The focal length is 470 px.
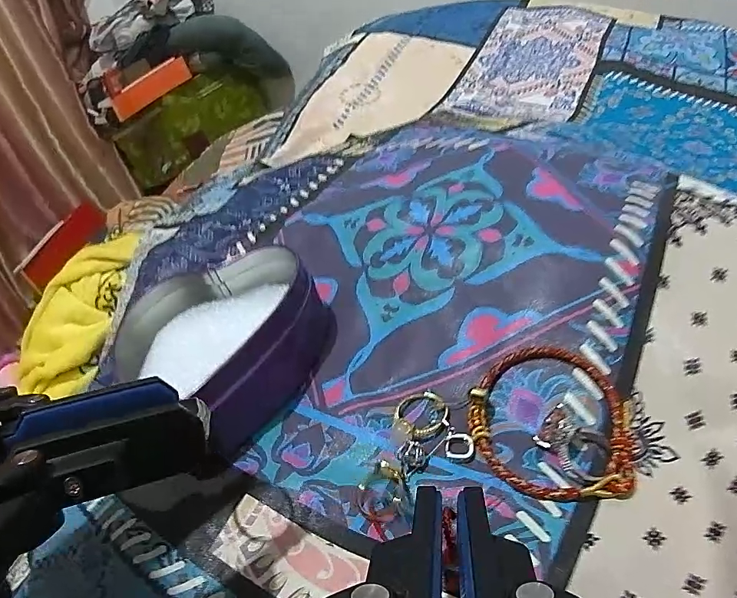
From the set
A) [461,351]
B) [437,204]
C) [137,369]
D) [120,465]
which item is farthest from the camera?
[437,204]

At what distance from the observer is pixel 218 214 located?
1.090 ft

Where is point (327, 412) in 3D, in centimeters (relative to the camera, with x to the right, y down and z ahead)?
(-1.6, 4.4, 18.1)

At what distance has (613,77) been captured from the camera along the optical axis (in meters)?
0.467

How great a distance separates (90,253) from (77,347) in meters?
0.134

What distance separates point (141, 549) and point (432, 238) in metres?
0.183

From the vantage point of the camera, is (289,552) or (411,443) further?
(411,443)

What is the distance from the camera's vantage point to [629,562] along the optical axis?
0.348 feet

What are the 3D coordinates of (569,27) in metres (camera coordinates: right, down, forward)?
(0.258, -0.399, 0.550)

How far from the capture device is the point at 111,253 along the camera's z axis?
0.541 meters

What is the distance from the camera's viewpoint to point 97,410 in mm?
121

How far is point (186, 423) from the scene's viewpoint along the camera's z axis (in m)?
0.115

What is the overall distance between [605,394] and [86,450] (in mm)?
163

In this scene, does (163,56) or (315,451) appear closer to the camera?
(315,451)

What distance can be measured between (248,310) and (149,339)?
65 millimetres

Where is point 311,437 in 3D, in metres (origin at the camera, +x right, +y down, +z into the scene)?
(-0.023, 0.052, 0.175)

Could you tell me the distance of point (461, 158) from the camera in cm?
26.9

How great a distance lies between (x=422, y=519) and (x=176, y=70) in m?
1.676

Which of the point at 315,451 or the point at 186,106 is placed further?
the point at 186,106

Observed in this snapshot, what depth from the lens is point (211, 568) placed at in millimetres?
139

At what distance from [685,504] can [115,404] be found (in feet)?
0.593

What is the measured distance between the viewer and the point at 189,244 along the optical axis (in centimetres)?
31.4

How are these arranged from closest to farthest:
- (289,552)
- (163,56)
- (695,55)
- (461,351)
(289,552) < (461,351) < (695,55) < (163,56)
